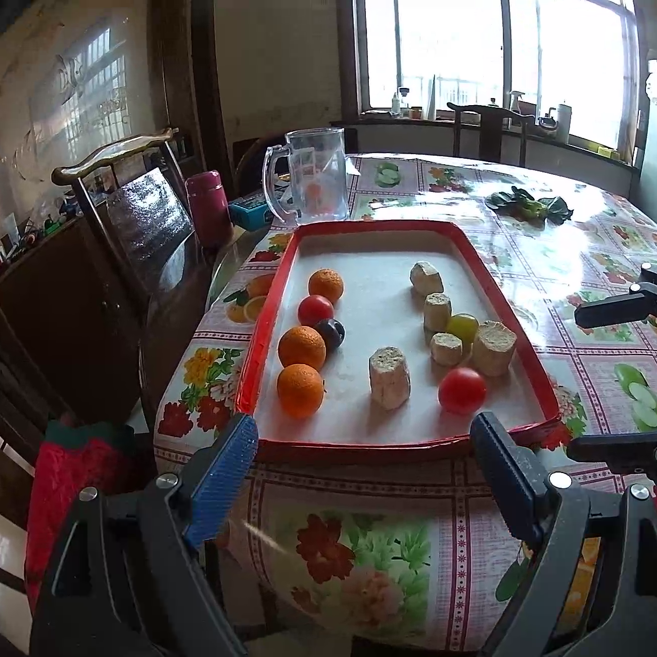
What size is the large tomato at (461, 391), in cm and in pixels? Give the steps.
Real size ~ 2.9 cm
Edge pixels: (451, 413), (473, 369)
Size in pixels = sqrt((473 - 451)**2 + (413 - 369)**2) = 49 px
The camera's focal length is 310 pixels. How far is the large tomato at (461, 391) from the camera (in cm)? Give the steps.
Depth = focal length * real size / size in pixels = 310 * 2.9 / 49 = 18.3 cm
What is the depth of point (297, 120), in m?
1.395
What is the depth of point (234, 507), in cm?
14.4
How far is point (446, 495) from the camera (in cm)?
14.7
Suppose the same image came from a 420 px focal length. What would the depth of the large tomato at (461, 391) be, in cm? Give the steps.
Depth = focal length * real size / size in pixels = 420 * 2.9 / 49 = 24.9 cm
